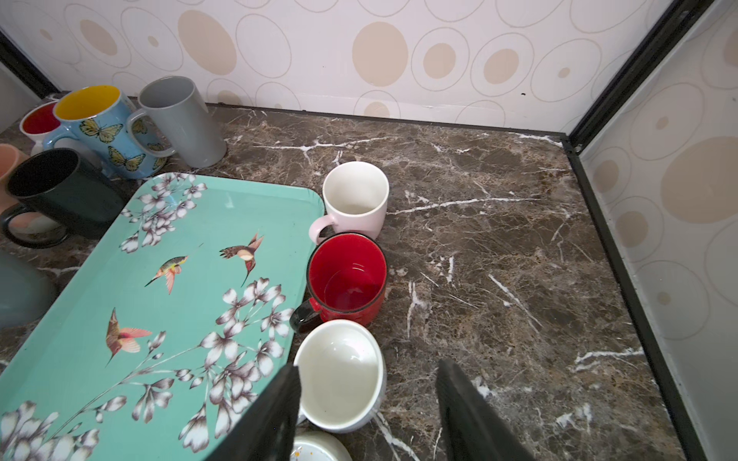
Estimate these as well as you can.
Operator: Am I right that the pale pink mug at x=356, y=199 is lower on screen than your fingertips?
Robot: no
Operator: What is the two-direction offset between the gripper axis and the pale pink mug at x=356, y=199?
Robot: left by 1.9 cm / down by 3.7 cm
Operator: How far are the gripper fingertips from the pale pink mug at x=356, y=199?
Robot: approx. 27.8 cm
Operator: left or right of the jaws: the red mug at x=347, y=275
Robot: left
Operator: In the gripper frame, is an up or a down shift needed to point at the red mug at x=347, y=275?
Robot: down
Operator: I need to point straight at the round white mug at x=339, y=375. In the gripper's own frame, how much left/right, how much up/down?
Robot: left by 2.7 cm / down by 12.9 cm
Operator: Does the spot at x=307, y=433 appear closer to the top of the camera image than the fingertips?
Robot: no
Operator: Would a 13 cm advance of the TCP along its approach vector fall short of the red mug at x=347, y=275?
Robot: yes
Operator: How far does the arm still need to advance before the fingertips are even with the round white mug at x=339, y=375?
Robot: approx. 9.2 cm
